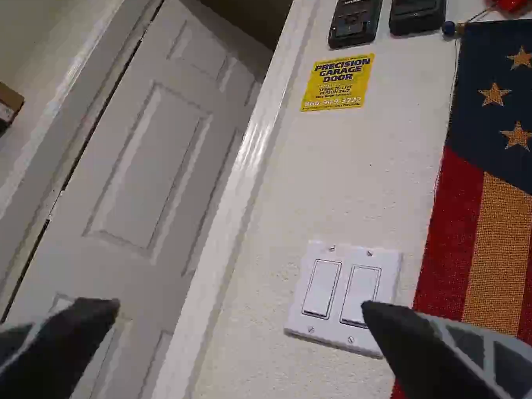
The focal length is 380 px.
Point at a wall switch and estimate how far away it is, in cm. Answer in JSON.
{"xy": [340, 274], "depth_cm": 42.7}
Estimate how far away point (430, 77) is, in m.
0.487
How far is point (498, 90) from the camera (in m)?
0.420
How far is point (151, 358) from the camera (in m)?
1.210
